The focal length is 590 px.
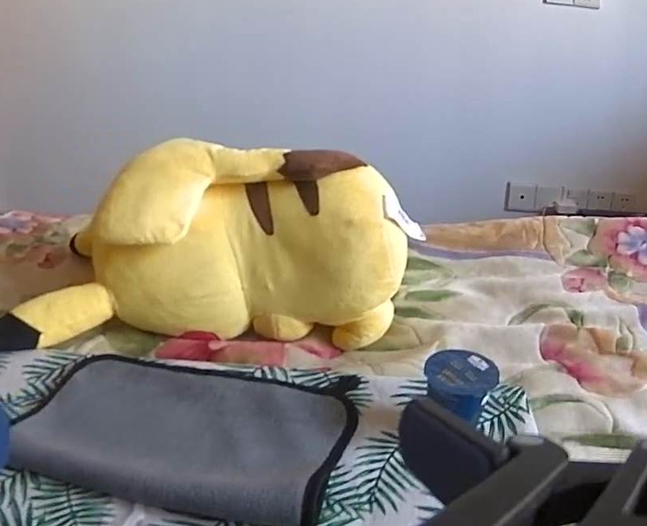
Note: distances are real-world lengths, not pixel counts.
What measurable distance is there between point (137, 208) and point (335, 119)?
110.1 centimetres

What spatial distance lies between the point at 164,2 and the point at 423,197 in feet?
3.086

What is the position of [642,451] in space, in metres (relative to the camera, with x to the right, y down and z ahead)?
(0.054, 0.030, 0.085)

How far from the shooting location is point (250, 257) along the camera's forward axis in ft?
2.259

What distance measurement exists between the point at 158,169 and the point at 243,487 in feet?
1.267

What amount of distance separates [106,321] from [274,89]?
109.0cm

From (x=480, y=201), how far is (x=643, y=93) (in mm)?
610

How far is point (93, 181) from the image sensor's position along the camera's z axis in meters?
1.824

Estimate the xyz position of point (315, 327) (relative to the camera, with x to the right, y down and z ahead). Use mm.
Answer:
(-10, 80, 747)

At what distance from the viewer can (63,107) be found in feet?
5.640

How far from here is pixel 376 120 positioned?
1.651 metres

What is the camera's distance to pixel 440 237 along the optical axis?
93.6 centimetres

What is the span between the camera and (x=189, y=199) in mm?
665

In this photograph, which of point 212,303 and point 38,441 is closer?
point 38,441

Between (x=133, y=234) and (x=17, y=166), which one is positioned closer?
(x=133, y=234)

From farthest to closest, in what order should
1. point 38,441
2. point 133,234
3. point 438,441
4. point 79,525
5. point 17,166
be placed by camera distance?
point 17,166 → point 133,234 → point 38,441 → point 79,525 → point 438,441

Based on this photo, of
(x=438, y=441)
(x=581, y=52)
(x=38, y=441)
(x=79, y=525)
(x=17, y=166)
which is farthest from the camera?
(x=17, y=166)

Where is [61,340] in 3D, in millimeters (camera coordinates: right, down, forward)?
(-307, 93, 651)

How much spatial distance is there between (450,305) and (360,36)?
1.025 m

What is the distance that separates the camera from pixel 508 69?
1544 mm

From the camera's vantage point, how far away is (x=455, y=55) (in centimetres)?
154.9

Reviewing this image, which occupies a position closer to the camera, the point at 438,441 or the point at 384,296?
the point at 438,441

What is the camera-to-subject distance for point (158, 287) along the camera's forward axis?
2.203 ft
